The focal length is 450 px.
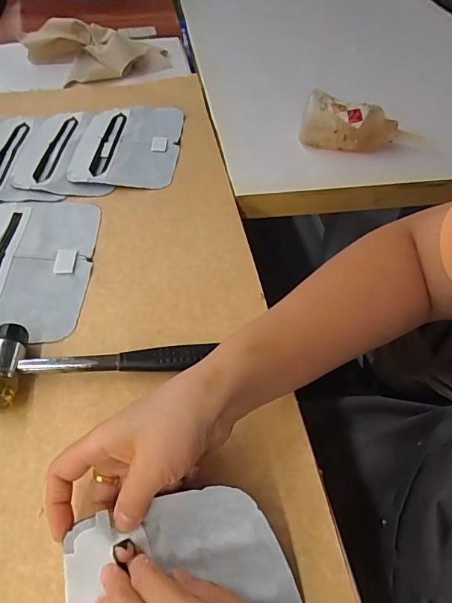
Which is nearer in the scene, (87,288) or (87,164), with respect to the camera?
(87,288)

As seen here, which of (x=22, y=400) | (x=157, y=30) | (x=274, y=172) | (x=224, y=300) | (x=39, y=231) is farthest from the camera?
(x=157, y=30)

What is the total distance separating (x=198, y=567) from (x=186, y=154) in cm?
46.9

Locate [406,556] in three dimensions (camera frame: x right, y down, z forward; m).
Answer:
(0.131, 0.187, 0.343)

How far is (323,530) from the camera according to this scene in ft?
0.950

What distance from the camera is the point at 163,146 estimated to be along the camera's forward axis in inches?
22.96

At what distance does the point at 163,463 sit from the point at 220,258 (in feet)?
0.785

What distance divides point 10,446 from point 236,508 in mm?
174

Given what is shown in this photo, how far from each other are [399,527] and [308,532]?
0.392 feet

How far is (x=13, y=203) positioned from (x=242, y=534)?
42.1 centimetres

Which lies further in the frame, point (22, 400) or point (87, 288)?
point (87, 288)

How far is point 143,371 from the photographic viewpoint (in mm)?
357

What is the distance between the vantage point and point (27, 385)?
34.7cm

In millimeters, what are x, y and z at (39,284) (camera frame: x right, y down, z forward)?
(-181, -17, 423)

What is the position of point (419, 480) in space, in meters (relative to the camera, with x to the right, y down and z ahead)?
(0.158, 0.147, 0.385)

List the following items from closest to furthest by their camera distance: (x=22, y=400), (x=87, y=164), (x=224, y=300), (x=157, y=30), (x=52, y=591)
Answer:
(x=52, y=591), (x=22, y=400), (x=224, y=300), (x=87, y=164), (x=157, y=30)

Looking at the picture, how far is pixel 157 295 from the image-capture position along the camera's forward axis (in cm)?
41.8

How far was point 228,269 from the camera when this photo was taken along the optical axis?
1.435 ft

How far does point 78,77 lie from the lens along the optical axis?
72.3 cm

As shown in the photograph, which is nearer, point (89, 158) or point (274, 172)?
point (89, 158)

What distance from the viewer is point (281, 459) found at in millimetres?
320

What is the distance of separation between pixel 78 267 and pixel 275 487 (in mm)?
272

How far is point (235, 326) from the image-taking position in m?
0.400
